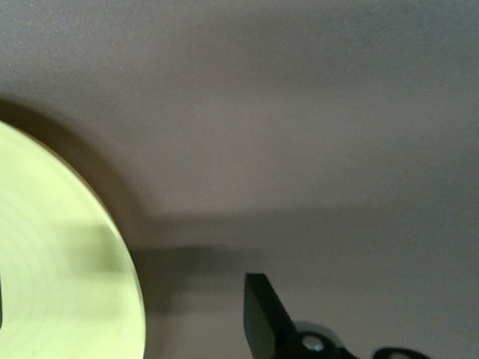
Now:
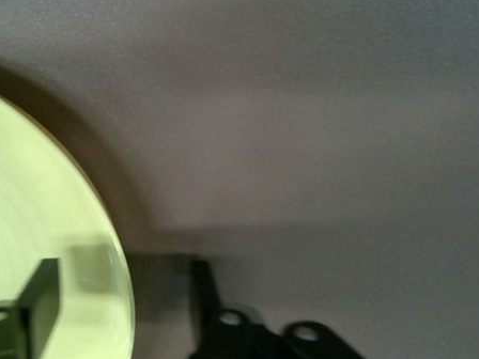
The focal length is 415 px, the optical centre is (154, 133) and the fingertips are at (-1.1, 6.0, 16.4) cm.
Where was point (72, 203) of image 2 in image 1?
[78, 209]
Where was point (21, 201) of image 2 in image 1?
[34, 210]
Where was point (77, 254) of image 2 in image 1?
[85, 254]
